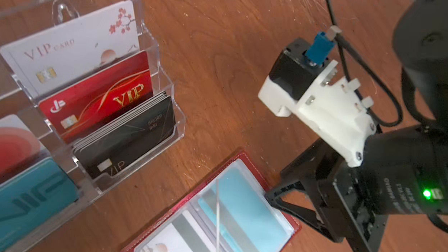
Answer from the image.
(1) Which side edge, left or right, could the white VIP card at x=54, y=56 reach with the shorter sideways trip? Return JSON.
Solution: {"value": "left"}
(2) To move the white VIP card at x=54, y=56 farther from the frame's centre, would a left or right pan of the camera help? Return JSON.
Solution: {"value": "right"}
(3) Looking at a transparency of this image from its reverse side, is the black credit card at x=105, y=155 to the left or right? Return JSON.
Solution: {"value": "right"}
